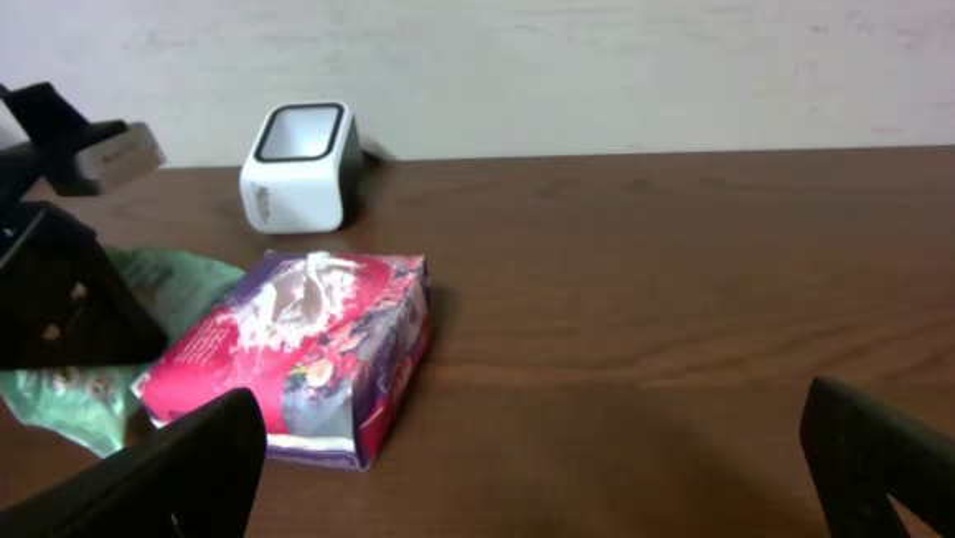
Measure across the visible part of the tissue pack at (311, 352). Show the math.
Actual size ≈ 12.6 cm
Opposite edges: (184, 336), (420, 367)
Size in pixels = √((420 − 184)² + (367 − 336)²) = 238 px
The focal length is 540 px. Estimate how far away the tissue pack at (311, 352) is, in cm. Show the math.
Distance = focal length × actual size / size in pixels = 540 × 12.6 / 238 = 28.6 cm
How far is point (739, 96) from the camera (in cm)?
56.8
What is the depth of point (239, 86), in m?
0.57
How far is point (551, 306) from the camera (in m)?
0.38
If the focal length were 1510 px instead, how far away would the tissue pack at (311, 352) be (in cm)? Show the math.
Distance = focal length × actual size / size in pixels = 1510 × 12.6 / 238 = 79.9 cm
